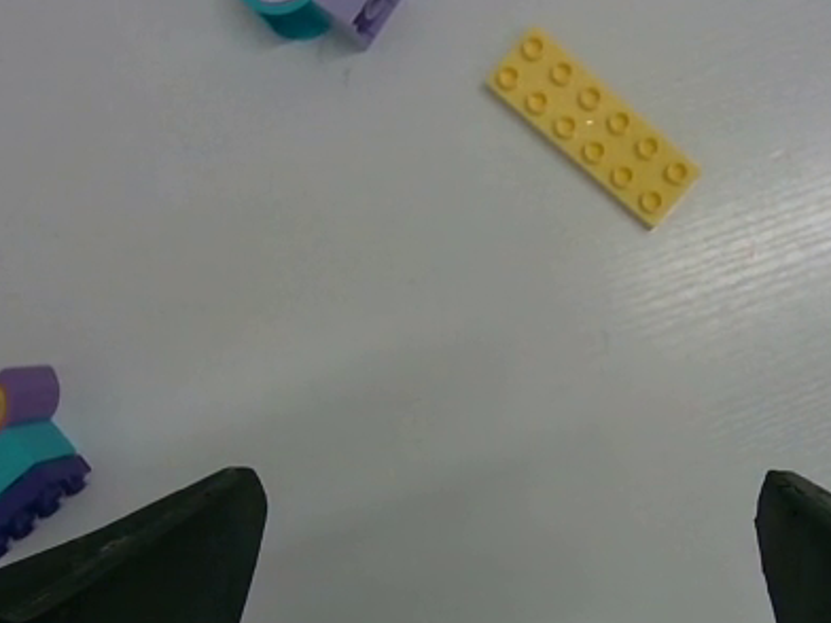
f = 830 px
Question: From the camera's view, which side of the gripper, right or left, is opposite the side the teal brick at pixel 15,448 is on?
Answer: Right

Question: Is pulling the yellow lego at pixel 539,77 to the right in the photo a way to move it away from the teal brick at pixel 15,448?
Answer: Yes

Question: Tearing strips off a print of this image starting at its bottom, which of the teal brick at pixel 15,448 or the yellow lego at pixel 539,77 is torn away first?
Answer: The teal brick

